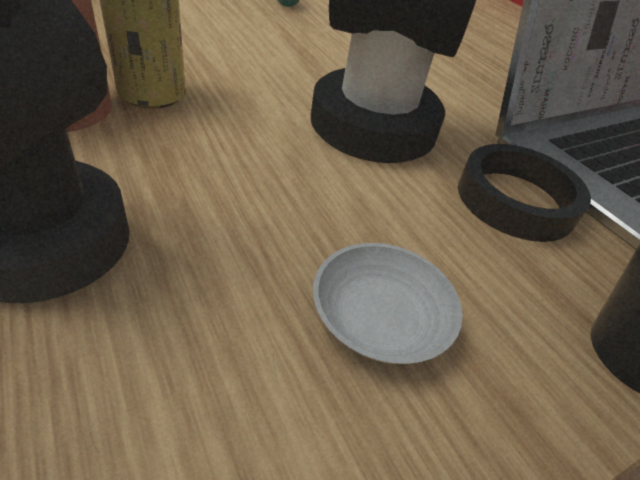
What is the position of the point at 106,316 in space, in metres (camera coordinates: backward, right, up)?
(-0.245, -0.116, -0.042)

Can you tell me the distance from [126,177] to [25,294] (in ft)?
0.398

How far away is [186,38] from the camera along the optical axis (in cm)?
52.3

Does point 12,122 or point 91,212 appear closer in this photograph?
point 12,122

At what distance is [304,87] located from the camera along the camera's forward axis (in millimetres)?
473

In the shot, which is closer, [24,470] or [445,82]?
[24,470]

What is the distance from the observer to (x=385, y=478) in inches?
8.04

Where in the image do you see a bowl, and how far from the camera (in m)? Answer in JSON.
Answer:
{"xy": [387, 303], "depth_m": 0.273}

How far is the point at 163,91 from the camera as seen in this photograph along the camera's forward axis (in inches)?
15.39

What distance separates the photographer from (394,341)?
254 mm

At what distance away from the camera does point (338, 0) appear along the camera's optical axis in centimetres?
32.4

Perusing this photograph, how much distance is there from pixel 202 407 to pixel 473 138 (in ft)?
1.169

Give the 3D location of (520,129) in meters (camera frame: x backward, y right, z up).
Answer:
(-0.439, 0.195, 0.108)

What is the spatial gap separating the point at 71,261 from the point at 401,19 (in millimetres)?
267

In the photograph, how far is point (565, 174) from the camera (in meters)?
0.371

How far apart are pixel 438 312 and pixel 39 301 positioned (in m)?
0.222

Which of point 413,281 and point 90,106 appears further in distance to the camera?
point 413,281

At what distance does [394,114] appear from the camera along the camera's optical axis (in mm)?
382
